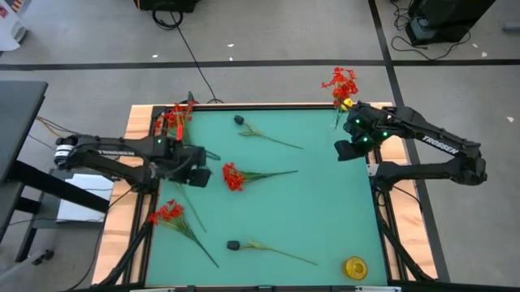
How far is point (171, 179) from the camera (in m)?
0.88
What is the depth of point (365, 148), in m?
0.78
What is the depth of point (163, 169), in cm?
86.8
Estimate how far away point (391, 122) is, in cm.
67.5
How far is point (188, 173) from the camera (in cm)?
84.6
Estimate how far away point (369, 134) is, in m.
0.76
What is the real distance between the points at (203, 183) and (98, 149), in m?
0.31
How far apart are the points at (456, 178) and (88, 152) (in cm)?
99.4
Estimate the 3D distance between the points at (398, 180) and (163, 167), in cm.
80.6
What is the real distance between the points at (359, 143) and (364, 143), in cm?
1.6
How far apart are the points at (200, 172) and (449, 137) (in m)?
0.71
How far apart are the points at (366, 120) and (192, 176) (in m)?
0.56
